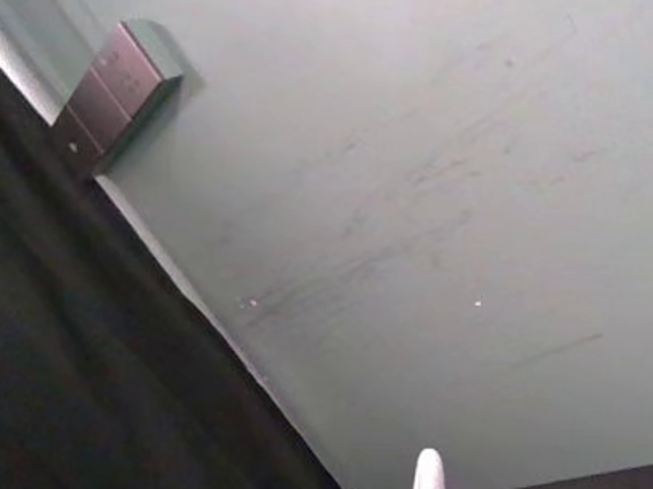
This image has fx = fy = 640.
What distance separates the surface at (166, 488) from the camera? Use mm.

959 mm

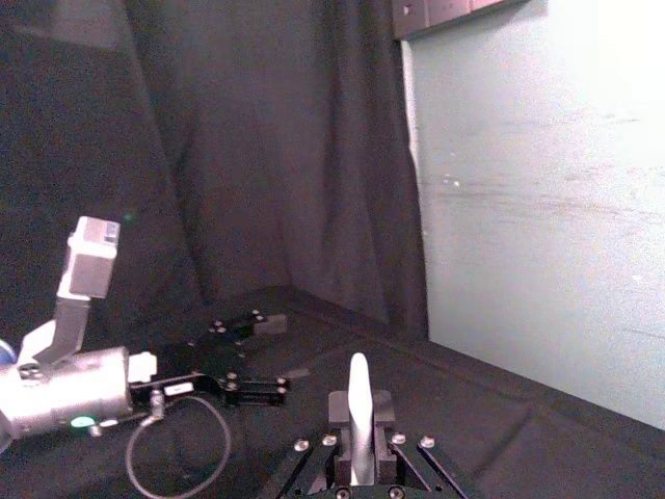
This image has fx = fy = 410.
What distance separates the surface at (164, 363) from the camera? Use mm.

365 mm

